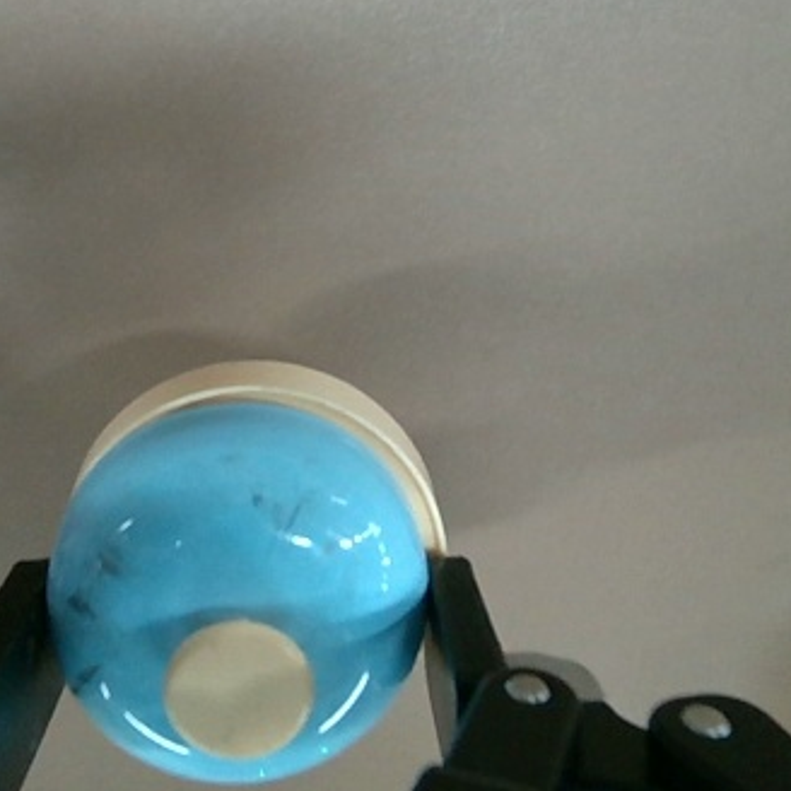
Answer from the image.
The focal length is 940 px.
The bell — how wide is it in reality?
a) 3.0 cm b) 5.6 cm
b
